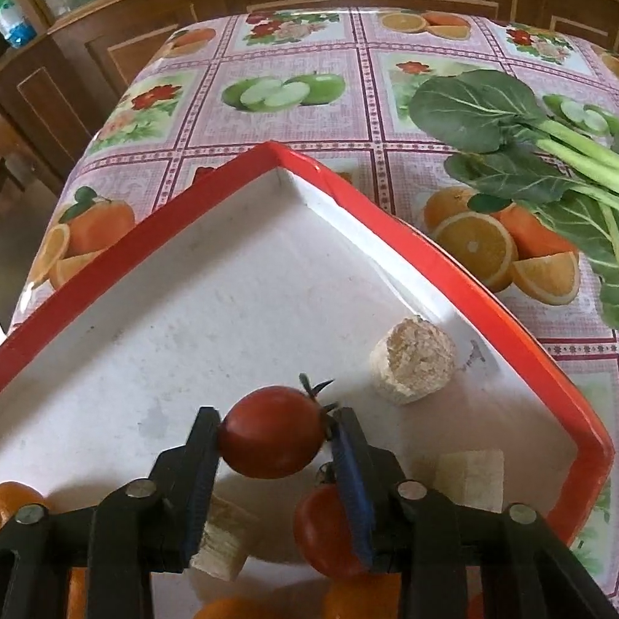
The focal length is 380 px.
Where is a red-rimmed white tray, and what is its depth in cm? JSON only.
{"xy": [268, 273], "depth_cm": 16.5}
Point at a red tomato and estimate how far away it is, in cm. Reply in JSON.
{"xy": [272, 433], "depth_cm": 10.3}
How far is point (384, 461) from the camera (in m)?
0.09
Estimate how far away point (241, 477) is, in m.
0.13
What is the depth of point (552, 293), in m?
0.14
